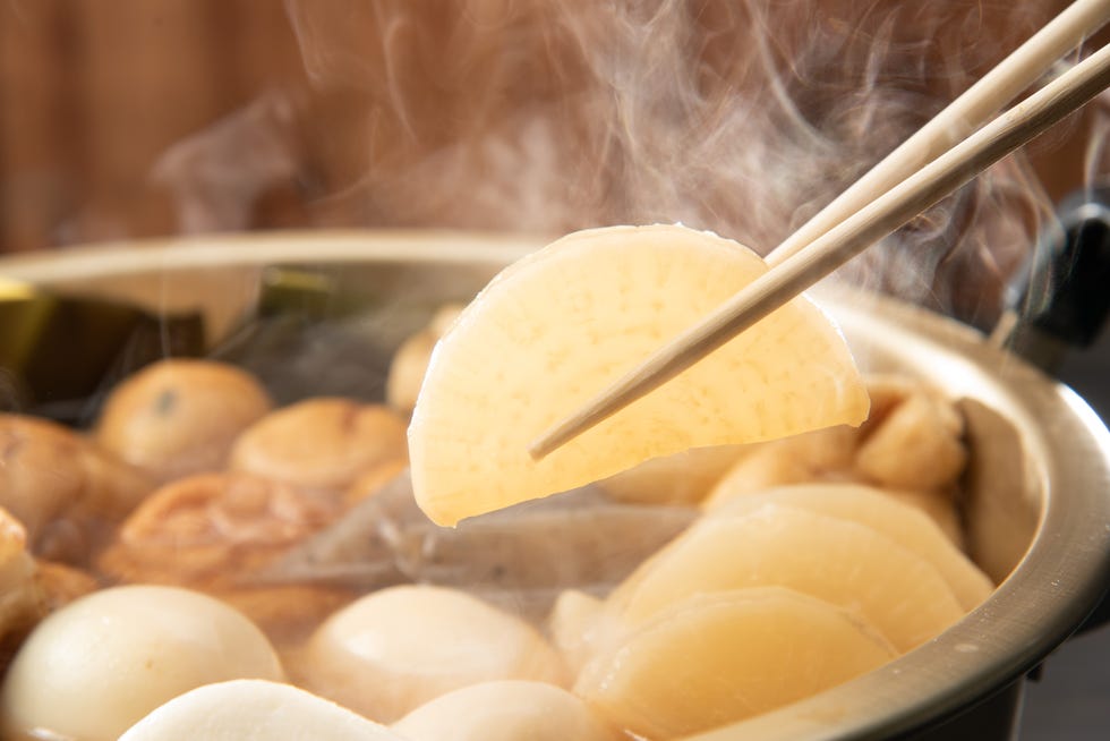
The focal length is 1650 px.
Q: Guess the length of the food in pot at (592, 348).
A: 7.5 cm.
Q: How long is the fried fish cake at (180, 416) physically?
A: 4.9 cm.
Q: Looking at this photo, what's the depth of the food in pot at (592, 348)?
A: 29.4 cm.
